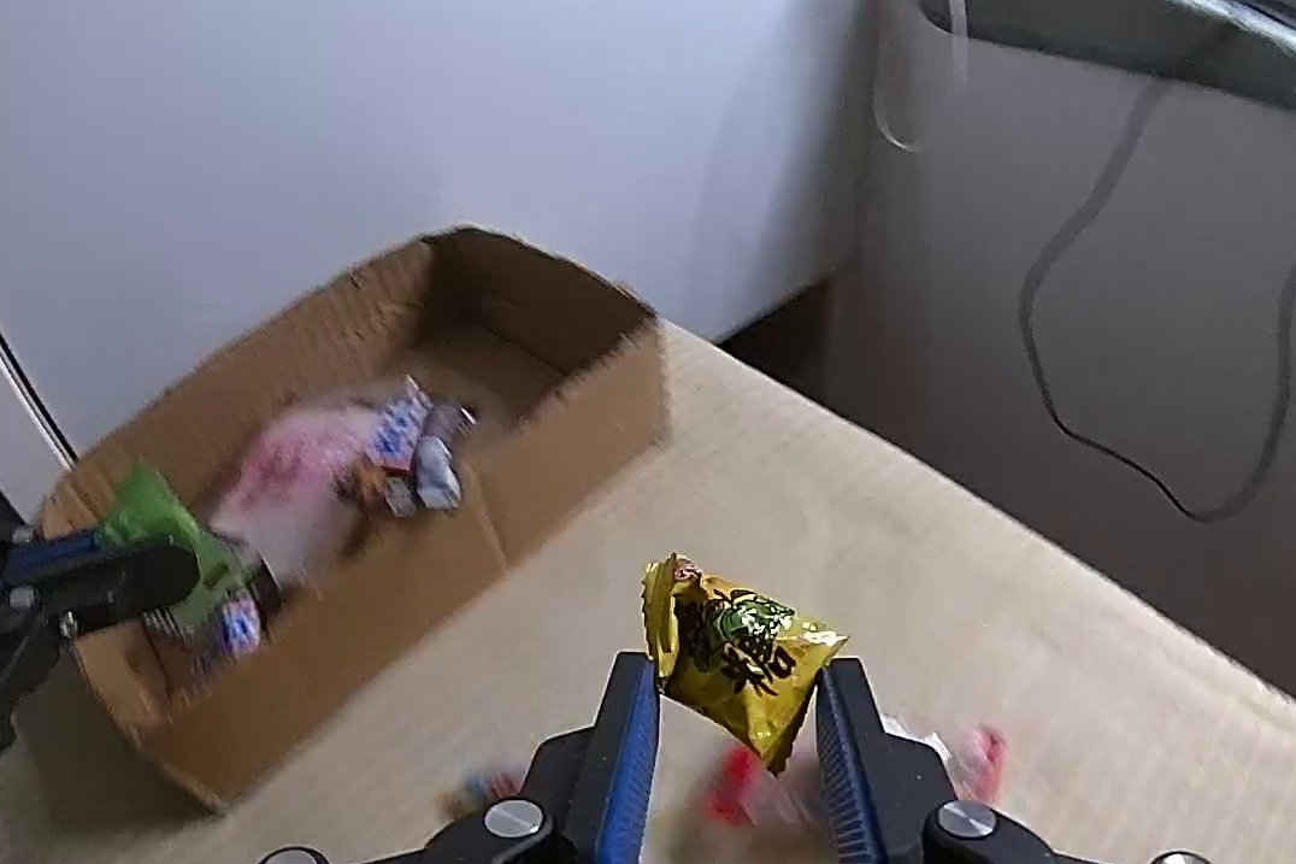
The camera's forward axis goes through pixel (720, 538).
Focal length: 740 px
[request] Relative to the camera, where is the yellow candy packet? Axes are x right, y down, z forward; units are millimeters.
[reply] (1, 26, 118)
